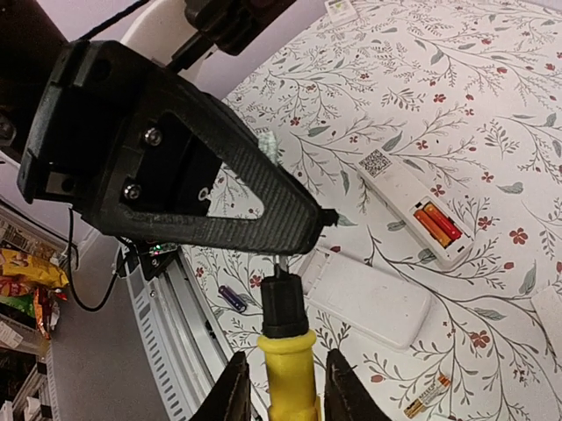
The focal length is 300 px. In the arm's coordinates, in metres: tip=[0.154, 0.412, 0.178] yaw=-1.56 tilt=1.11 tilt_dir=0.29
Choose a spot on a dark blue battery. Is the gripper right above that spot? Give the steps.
Dark blue battery: at (230, 298)
Spot straight below the gripper: (286, 362)
Gap right in the image ≈ -0.156 m
Gap up in the image ≈ 0.089 m
Image right, in the arm's axes = (cos(yaw), sin(yaw)) = (cos(-1.56), sin(-1.56)) = (0.011, -1.000)
Image up, in the arm's axes = (-sin(yaw), cos(yaw)) = (1.000, 0.011)
Move = gap right × image right + gap up × image up = -0.156 × (0.011, -1.000) + 0.089 × (1.000, 0.011) = (0.087, 0.157) m
New position = tip + move = (0.154, 0.412) + (0.087, 0.157) = (0.241, 0.569) m
Distance to move = √(0.087² + 0.157²) = 0.179 m
Lined up (within 0.02 m)? 0.179 ≥ 0.02, so no
